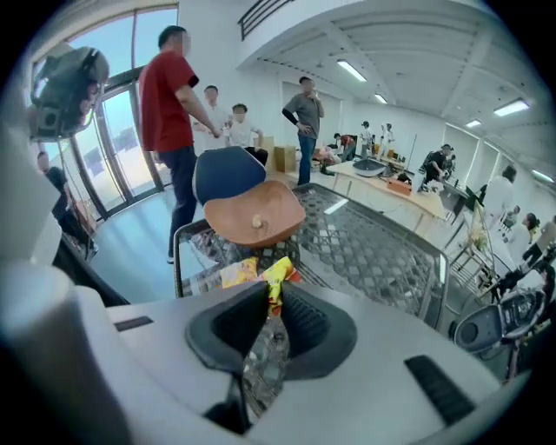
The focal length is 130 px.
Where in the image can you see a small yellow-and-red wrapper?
(278,275)

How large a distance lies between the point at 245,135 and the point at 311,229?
2.57 meters

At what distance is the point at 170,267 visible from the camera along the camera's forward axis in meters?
1.17

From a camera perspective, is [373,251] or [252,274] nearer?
[252,274]

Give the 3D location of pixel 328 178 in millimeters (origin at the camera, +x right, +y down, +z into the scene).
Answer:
(1376, -1071, 3250)

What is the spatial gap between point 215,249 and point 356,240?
1.284 feet

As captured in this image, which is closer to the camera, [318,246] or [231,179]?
[318,246]

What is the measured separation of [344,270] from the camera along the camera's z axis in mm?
268

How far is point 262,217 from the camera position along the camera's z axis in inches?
15.64

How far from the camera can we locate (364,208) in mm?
444

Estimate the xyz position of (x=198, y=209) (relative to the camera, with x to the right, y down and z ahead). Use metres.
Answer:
(-1.269, -0.149, 1.941)

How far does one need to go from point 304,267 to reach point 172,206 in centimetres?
269.1

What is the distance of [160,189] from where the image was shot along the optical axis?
7.996 ft

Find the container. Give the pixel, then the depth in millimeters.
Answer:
[254,213], 402 millimeters

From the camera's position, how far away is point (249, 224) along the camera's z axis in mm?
375

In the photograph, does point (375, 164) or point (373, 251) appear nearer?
point (373, 251)

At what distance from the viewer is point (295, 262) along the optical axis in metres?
0.30

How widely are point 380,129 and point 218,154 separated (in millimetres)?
6243

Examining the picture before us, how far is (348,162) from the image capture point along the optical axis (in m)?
1.77
